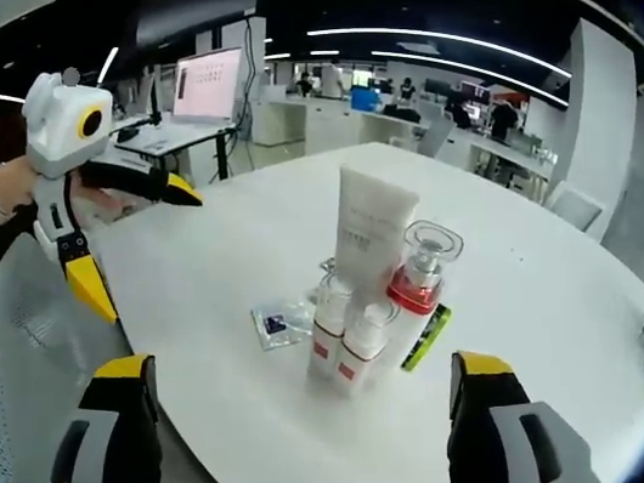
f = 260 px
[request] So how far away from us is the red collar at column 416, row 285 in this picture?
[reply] around 16.3 centimeters
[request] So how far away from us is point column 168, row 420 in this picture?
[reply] around 16.9 centimeters
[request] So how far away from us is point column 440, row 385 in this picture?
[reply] around 22.7 centimeters
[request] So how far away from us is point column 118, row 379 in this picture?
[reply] around 6.3 centimeters
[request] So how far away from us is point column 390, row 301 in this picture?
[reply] around 16.8 centimeters
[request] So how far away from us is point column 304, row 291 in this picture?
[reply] around 33.6 centimeters
